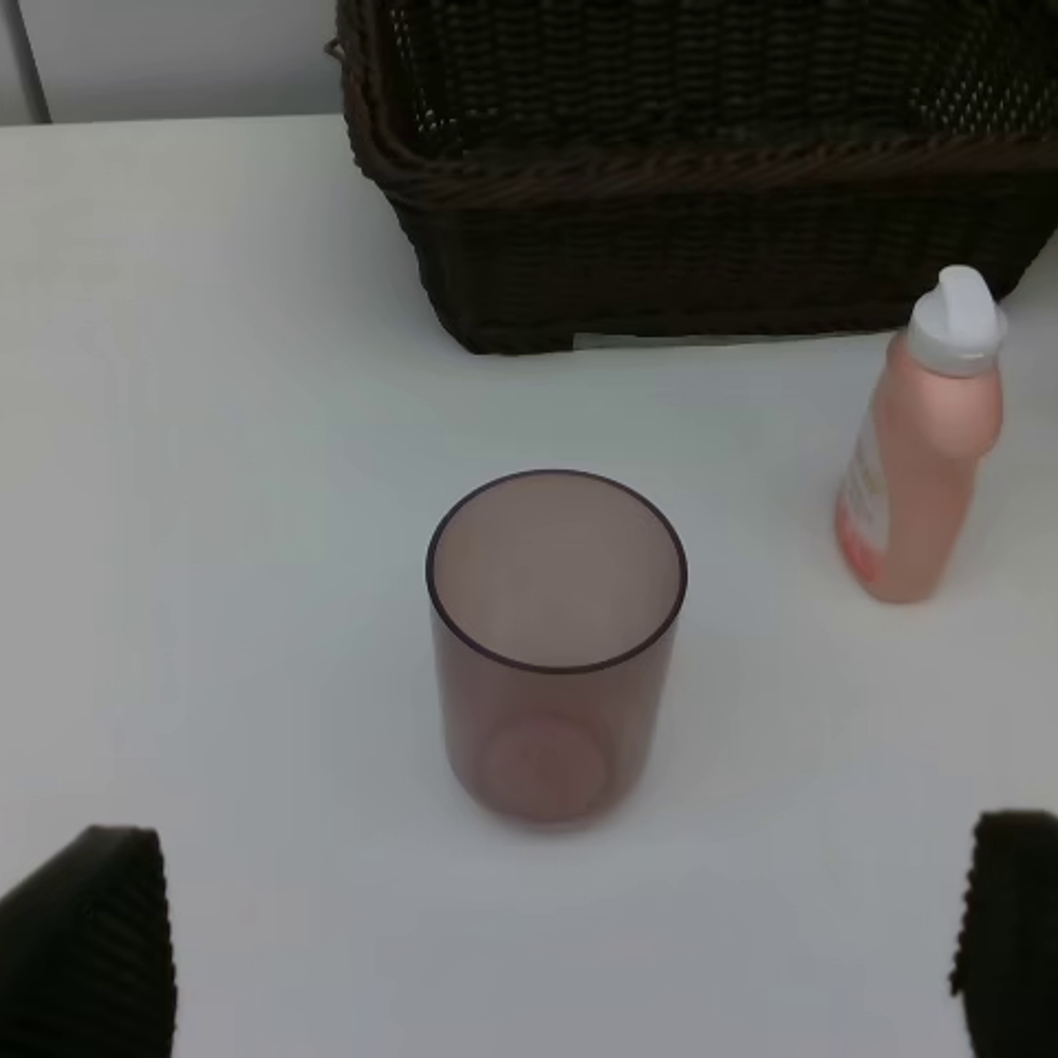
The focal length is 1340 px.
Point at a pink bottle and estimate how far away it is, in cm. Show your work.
Location: (935, 417)
Edge pixels: (868, 415), (983, 454)
Size in the image = √((983 - 868)² + (454 - 415)²) = 121 px
Physical size ≈ 4.0 cm
Depth = focal length × physical size / size in the image = 1340 × 4.0 / 121 = 44.3 cm
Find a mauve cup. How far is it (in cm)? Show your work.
Location: (556, 571)
Edge pixels: (501, 813), (580, 471)
Size in the image = √((580 - 501)² + (813 - 471)²) = 351 px
Physical size ≈ 10.6 cm
Depth = focal length × physical size / size in the image = 1340 × 10.6 / 351 = 40.5 cm
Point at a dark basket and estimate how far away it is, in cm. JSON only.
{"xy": [596, 166], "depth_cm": 46.8}
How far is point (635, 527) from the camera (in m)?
0.374
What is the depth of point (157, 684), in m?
0.443
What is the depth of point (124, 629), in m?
0.458
